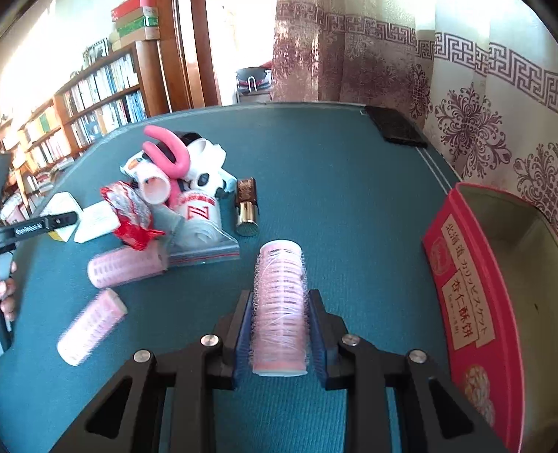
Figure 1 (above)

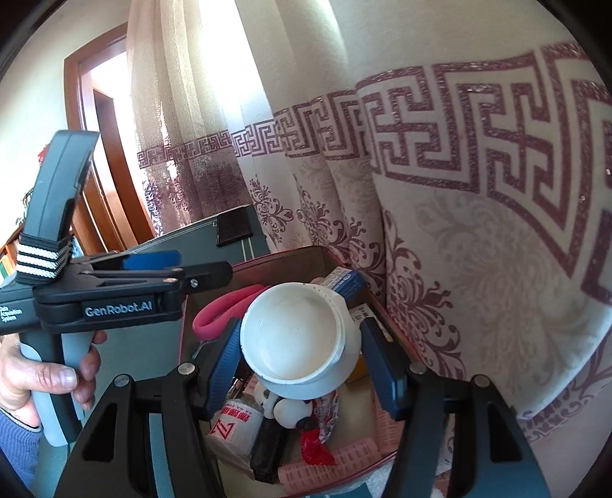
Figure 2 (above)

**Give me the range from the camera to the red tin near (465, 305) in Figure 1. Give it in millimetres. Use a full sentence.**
The red tin near (465, 305) in Figure 1 is at a depth of 100 mm.

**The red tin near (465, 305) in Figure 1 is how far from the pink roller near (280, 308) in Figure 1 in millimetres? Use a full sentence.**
The pink roller near (280, 308) in Figure 1 and the red tin near (465, 305) in Figure 1 are 116 mm apart.

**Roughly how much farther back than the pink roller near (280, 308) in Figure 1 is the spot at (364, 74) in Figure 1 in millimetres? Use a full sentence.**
With the pink roller near (280, 308) in Figure 1 set to zero depth, the spot at (364, 74) in Figure 1 sits at 300 mm.

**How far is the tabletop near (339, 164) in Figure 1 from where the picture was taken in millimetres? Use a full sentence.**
The tabletop near (339, 164) in Figure 1 has a depth from the camera of 260 mm.

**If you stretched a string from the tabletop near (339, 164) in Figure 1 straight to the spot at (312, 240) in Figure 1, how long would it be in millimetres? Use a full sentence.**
As the crow flies, the tabletop near (339, 164) in Figure 1 to the spot at (312, 240) in Figure 1 is 125 mm.

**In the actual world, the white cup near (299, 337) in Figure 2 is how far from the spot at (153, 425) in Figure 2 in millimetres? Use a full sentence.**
Going straight from the white cup near (299, 337) in Figure 2 to the spot at (153, 425) in Figure 2 covers 217 mm.

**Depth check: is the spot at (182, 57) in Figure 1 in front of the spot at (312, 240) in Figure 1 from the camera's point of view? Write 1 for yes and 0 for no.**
0

